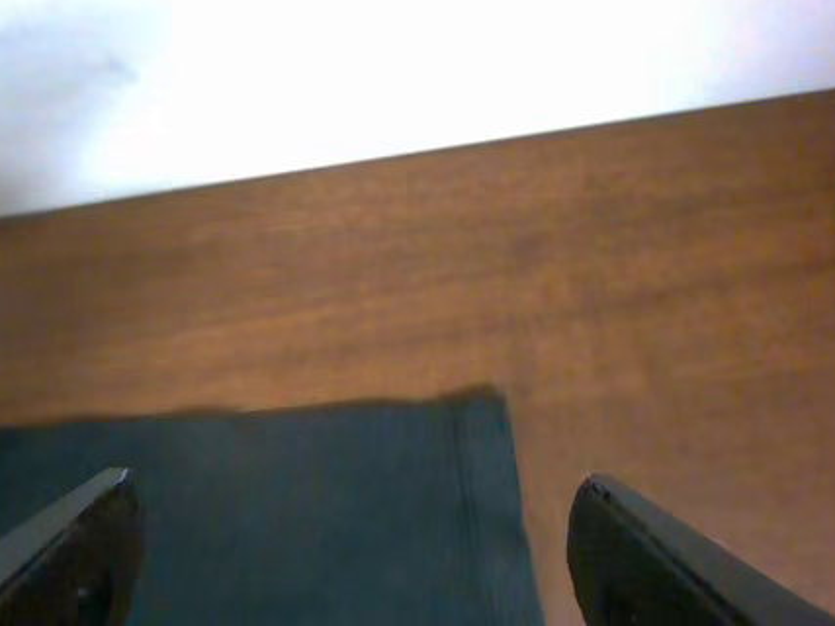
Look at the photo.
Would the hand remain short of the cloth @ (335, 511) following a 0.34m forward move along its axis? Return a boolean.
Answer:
False
